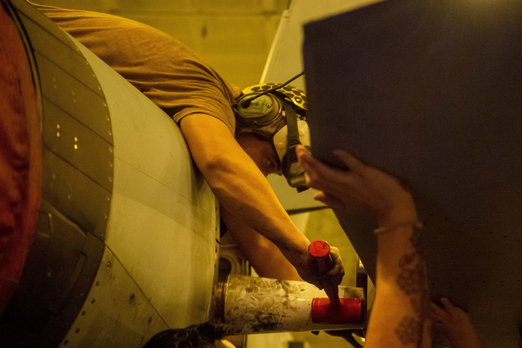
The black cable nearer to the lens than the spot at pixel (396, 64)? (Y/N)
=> N
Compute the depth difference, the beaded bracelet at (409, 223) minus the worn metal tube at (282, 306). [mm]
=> -369
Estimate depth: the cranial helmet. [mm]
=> 1543
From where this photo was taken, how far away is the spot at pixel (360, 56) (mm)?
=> 954
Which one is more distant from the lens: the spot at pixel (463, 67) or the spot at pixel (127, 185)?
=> spot at pixel (127, 185)
